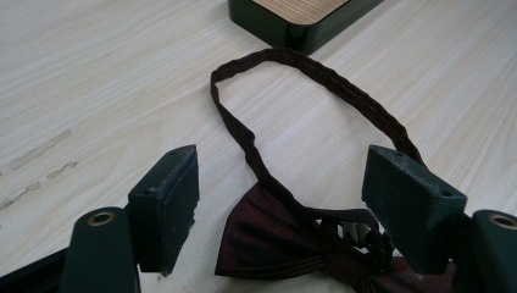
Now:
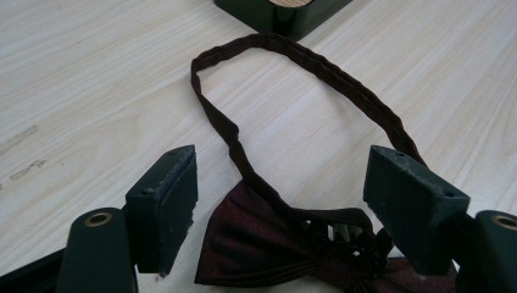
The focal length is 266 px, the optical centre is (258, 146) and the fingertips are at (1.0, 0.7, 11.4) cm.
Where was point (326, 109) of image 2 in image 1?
[335, 118]
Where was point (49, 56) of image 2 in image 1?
[81, 67]
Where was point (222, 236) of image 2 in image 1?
[239, 233]
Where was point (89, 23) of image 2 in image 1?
[117, 38]
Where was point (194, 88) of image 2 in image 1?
[213, 97]
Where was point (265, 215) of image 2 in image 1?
[279, 215]
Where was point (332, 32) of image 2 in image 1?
[341, 47]
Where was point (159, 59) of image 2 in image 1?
[180, 70]
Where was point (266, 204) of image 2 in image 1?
[280, 204]
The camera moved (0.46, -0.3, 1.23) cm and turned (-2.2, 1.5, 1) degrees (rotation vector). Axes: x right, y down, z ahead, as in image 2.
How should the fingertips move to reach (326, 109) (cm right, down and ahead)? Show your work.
Same point in image 1: (335, 118)
Lens distortion: small
Without the rotation = (335, 118) rotated by (2.2, -1.5, -1) degrees = (327, 107)
Parallax in y = 107 − 109 = -2 px, too small to triangulate
Estimated depth ≈ 17.6 cm
Right of the camera = (x − centre x) × depth / focal length = (326 − 258) × 17.6 / 266 = 4.5 cm
Down from the camera = (y − centre y) × depth / focal length = (109 − 146) × 17.6 / 266 = -2.4 cm
Offset = (right, down, depth) − fingertips = (4.5, -2.4, 17.6) − (1.0, 0.7, 11.4) = (3.5, -3.1, 6.2) cm
Between the fingers? no
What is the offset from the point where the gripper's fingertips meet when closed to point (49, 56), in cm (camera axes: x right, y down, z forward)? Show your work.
Same point in image 1: (81, 67)
Lens distortion: small
Without the rotation = (81, 67) rotated by (2.2, -1.5, -1) degrees = (67, 57)
Parallax in x = 67 − 49 = 18 px
Pixels from centre = 67 − 258 = -191 px
Depth = (focal length × move right − pixels from centre × move ahead) / parallax = (266 × 0.46 − (-191) × 1.23) / 18 = (122.36 − (-234.93)) / 18 = 357.29 / 18 = 19.8 cm
Right of the camera ≈ -15.8 cm
Down from the camera ≈ -6.8 cm
Offset = (right, down, depth) − fingertips = (-15.8, -6.8, 19.8) − (1.0, 0.7, 11.4) = (-16.8, -7.5, 8.4) cm
Between the fingers? no
